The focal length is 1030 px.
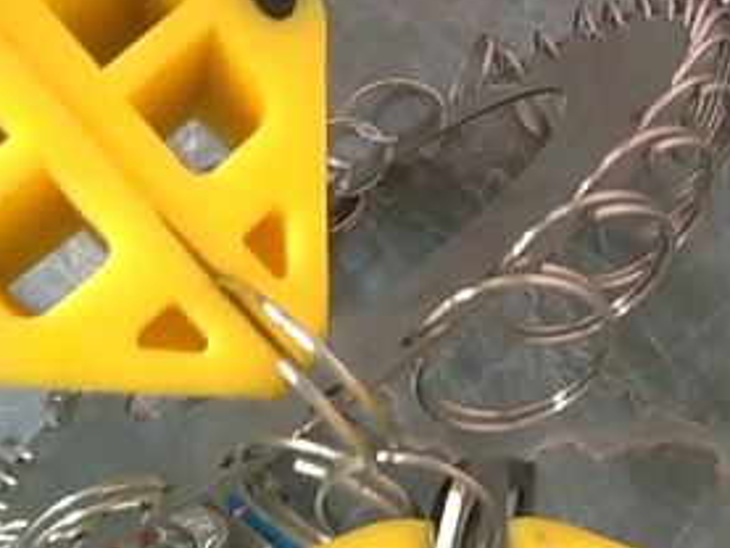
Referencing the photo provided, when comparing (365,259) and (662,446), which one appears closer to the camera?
(662,446)

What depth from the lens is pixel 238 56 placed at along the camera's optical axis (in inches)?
3.81

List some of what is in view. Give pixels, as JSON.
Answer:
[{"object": "keys", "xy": [133, 533]}]

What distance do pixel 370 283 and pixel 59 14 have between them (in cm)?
13.9

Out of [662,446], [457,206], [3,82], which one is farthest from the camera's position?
[457,206]

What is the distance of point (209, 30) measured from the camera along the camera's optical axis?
95 millimetres

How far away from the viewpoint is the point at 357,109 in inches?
9.84

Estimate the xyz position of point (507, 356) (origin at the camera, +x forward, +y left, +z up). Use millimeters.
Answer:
(210, -29, -17)

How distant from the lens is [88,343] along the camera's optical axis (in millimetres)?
94

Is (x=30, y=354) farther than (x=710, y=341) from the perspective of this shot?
No

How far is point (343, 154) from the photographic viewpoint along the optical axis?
24.4 centimetres

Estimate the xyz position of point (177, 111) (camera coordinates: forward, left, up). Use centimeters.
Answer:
(10.4, 1.8, 1.6)

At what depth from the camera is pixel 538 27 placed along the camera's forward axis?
0.805ft

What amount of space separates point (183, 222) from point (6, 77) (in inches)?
0.77

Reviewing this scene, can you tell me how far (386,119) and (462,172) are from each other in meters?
0.03

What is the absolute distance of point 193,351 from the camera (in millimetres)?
99

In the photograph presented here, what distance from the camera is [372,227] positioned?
0.23 metres
